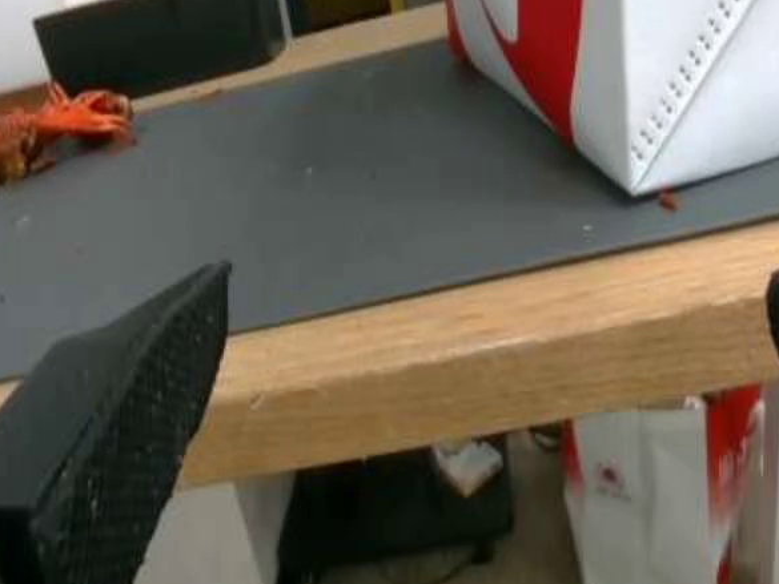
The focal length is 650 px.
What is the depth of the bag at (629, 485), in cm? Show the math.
Real size ≈ 25.7 cm
Endpoints: (565, 473), (739, 506)
Size in pixels = √((739 - 565)² + (506 - 473)²) = 177 px
Depth = focal length × real size / size in pixels = 650 × 25.7 / 177 = 94.4 cm
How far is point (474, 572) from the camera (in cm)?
115.3
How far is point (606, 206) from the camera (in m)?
0.23
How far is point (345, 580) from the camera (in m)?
1.20
